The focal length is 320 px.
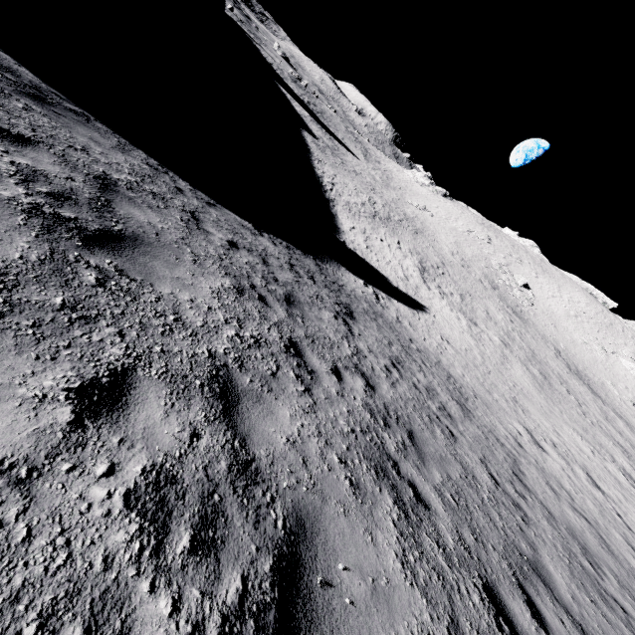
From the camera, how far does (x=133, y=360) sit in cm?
282

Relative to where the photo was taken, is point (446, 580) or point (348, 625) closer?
point (348, 625)

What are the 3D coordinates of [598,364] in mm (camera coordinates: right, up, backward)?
(39428, -6612, -44654)

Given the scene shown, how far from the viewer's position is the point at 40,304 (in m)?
2.59

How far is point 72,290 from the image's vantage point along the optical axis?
2944 millimetres

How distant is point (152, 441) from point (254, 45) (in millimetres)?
77292

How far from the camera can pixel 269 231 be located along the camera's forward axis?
12.8 m

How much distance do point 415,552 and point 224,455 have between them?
240 centimetres

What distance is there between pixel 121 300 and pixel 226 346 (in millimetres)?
1256

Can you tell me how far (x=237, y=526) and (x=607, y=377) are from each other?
57.4m

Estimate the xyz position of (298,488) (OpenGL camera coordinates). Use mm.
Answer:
(-182, -1598, -2985)

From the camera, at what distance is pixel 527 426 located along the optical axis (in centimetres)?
1538

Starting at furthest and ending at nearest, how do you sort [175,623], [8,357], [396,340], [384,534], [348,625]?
[396,340]
[384,534]
[348,625]
[8,357]
[175,623]

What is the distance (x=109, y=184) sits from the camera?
5234 mm

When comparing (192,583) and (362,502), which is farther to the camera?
(362,502)

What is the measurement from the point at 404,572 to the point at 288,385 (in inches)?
91.9

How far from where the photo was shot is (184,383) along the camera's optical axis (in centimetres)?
303

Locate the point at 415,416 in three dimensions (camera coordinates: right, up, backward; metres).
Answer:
(2.21, -2.23, -7.19)

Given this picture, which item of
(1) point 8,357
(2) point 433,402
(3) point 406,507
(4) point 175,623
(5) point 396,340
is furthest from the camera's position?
(5) point 396,340

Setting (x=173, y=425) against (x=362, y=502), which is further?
(x=362, y=502)

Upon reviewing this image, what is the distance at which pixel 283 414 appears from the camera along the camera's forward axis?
12.2 feet

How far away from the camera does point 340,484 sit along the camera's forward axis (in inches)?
136

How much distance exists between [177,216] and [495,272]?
55.9 metres
